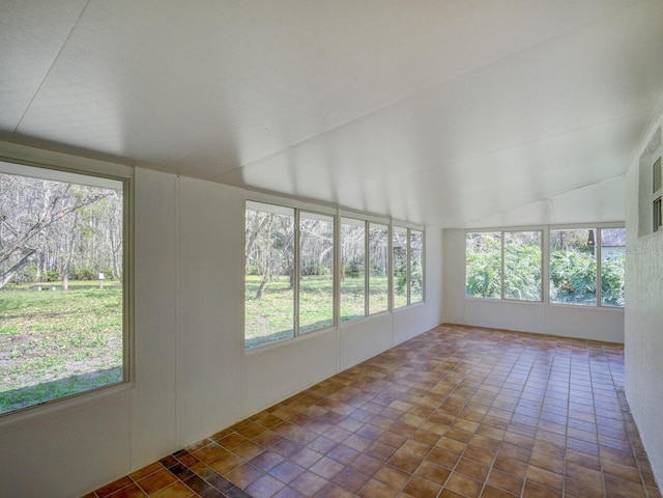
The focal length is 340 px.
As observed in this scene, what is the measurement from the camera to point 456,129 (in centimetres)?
228

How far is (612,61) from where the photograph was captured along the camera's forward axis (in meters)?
1.67

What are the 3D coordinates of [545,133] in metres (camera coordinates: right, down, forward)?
(1.60, -0.86, 2.52)

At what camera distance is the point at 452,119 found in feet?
6.98

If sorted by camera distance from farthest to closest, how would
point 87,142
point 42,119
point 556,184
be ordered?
1. point 556,184
2. point 87,142
3. point 42,119

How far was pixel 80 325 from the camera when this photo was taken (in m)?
2.24

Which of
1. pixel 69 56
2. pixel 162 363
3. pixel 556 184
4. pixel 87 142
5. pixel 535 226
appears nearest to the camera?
pixel 69 56

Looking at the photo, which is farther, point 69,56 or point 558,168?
point 558,168

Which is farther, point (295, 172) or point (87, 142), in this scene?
point (295, 172)

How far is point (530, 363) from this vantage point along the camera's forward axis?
5000mm

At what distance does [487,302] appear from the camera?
7.54 m

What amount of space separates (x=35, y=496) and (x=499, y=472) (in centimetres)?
300

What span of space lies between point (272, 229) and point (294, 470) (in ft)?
7.37

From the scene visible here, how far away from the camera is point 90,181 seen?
89.9 inches

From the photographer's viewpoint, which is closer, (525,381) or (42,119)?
(42,119)

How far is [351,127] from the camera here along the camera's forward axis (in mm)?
2096

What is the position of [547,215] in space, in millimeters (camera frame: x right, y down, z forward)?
(4028, -628, 6289)

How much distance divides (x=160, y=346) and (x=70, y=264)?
83 cm

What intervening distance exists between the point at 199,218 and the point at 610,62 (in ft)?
9.28

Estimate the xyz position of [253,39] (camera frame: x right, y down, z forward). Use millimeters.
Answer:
(-281, -751, 1213)

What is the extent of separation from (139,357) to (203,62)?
2087 millimetres

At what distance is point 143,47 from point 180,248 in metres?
1.75

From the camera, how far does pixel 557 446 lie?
2795mm
